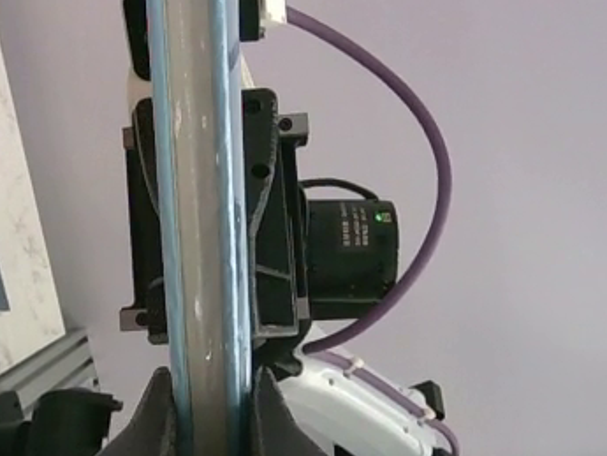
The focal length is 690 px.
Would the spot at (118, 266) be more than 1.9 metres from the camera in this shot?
No.

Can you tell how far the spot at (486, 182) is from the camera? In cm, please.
It's about 82.2 centimetres away.

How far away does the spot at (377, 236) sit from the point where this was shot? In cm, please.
36.2 centimetres or so.

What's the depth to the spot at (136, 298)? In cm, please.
Maybe 28.3 centimetres.

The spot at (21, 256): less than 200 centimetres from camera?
Yes.

